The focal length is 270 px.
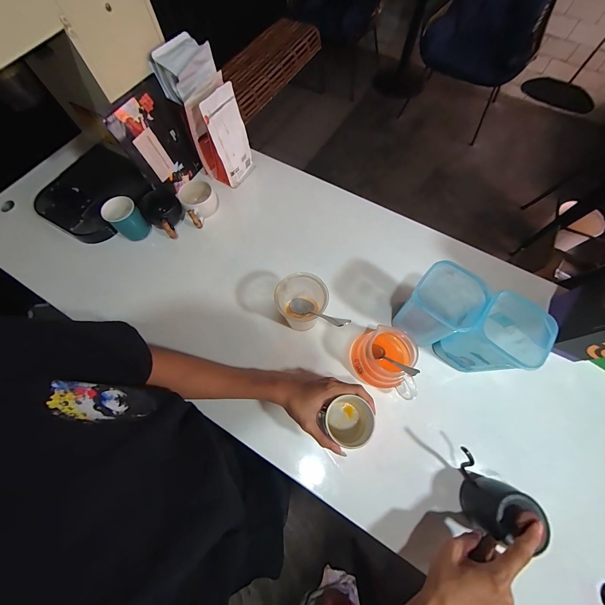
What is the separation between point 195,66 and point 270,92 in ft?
4.406

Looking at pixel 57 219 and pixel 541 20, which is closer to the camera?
pixel 57 219

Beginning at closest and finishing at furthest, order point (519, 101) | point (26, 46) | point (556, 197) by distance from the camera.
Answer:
point (26, 46), point (556, 197), point (519, 101)

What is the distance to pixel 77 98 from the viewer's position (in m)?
0.527

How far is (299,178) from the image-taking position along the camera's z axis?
66.1cm

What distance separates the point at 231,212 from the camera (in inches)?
24.98

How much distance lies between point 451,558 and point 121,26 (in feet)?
3.706

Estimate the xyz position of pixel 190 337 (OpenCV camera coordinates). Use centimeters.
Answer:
(-21.6, 6.7, 52.0)

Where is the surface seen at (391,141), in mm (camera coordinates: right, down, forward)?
(603, -1099, 1830)

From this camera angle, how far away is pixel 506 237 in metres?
1.609

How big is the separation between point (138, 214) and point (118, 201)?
0.051 meters

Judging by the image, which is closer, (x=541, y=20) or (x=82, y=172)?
(x=82, y=172)

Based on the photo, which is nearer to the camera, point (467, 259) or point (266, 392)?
point (266, 392)

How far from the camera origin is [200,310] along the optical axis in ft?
1.801

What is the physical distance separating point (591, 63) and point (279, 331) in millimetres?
2574

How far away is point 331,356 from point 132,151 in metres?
0.565

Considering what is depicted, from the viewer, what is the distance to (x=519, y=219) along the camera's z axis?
156.2cm

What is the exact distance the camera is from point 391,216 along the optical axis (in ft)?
2.028

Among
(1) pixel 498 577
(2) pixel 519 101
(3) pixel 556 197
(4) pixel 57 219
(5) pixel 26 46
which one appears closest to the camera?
(1) pixel 498 577

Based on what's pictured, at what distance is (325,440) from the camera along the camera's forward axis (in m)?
0.379

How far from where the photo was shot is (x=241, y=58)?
145.4 centimetres

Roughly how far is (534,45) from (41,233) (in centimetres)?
236.7

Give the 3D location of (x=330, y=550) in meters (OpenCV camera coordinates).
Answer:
(0.108, 0.952, 1.029)
